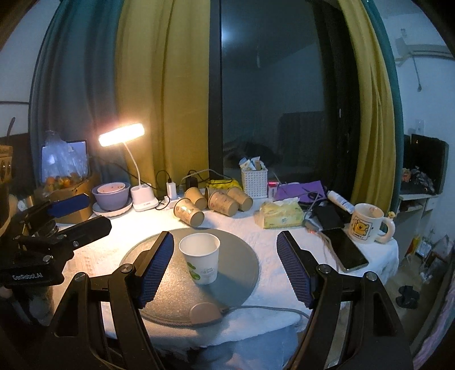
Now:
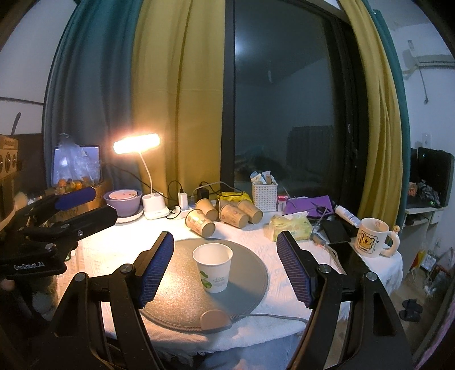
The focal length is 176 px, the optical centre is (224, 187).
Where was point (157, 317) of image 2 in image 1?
[146, 312]
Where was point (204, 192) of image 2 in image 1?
[192, 180]
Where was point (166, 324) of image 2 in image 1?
[156, 319]
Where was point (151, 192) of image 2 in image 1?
[139, 183]
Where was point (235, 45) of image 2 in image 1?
[221, 28]
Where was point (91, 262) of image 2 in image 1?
[82, 259]
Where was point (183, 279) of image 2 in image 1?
[172, 271]
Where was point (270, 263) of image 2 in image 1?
[261, 251]
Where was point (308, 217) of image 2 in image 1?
[300, 203]
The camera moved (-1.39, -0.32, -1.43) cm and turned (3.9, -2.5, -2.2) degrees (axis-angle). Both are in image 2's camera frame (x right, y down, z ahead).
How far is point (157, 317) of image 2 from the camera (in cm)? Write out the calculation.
Match in image 1: (146, 312)
Lens distortion: too large to triangulate
Depth ≈ 22.6 cm
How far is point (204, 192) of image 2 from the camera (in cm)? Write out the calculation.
Match in image 1: (192, 180)
Lens distortion: small
With the camera's turn undone = (192, 180) rotated by (-3.9, 2.5, 2.2) degrees = (200, 191)
Shift in x = 200 - 204 = -4 px, too small to triangulate
Depth ≈ 70.0 cm
